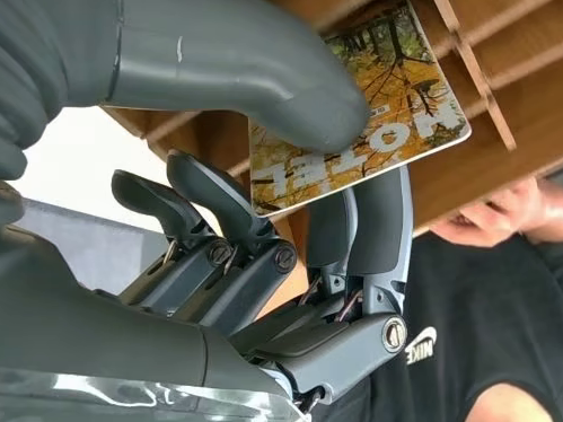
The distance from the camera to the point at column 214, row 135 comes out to 19 cm.
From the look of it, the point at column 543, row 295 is 60 cm from the camera.
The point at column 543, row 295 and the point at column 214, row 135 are 58 cm apart.
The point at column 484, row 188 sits 18 cm from the camera.
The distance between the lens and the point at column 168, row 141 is 18 cm.
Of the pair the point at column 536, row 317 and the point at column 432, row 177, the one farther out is the point at column 536, row 317.
